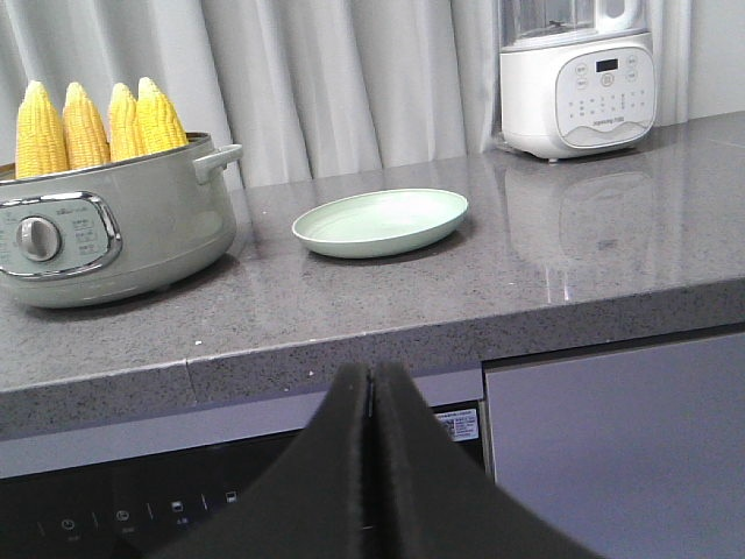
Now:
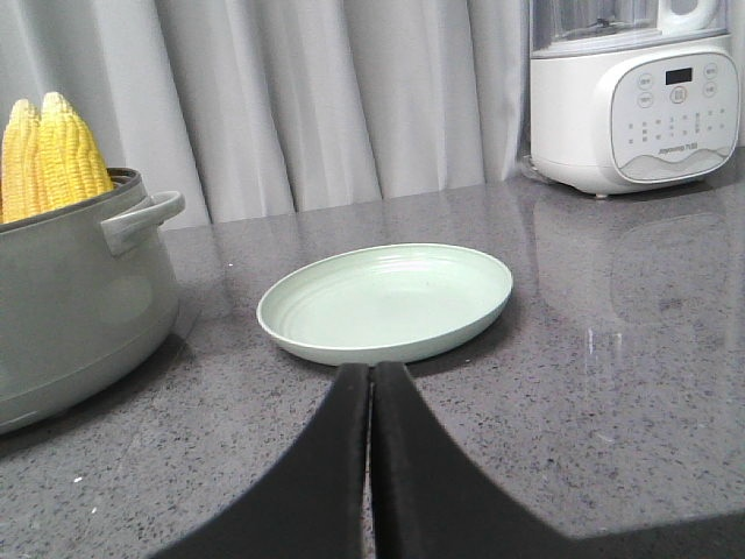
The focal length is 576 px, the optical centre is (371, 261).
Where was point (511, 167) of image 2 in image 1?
[487, 141]
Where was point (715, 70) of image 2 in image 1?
[635, 60]
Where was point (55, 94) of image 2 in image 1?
[147, 79]
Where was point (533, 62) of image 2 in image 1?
[501, 55]
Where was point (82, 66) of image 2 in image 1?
[142, 60]
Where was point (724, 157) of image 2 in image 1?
[645, 128]
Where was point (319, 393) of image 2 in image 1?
[336, 272]
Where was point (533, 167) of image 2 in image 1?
[504, 141]
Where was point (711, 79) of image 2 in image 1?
[633, 67]
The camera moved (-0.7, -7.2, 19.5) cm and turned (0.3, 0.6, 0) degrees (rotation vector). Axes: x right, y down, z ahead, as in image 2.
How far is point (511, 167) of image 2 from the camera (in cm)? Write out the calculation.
Same point in image 1: (487, 141)
Lens distortion: small
With the camera's turn undone = (487, 141) rotated by (-0.3, -0.6, 0) degrees = (481, 144)
Shift in x = 481 − 511 = -30 px
Pixels from centre = 481 − 371 = 110 px
Depth = (focal length × move right − pixels from centre × move ahead) ÷ shift = (576 × (-0.7) − 110 × 19.5) ÷ (-30) = (-403.2 − 2145) ÷ (-30) = -2548.2 ÷ (-30) = 84.9 cm
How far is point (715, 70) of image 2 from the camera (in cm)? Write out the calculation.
Same point in image 1: (635, 60)
Lens distortion: small
With the camera's turn undone = (635, 60) rotated by (-0.3, -0.6, 0) degrees = (627, 64)
Shift in x = 627 − 715 = -88 px
Pixels from centre = 627 − 371 = 256 px
Depth = (focal length × move right − pixels from centre × move ahead) ÷ shift = (576 × (-0.7) − 256 × 19.5) ÷ (-88) = (-403.2 − 4992) ÷ (-88) = -5395.2 ÷ (-88) = 61.3 cm
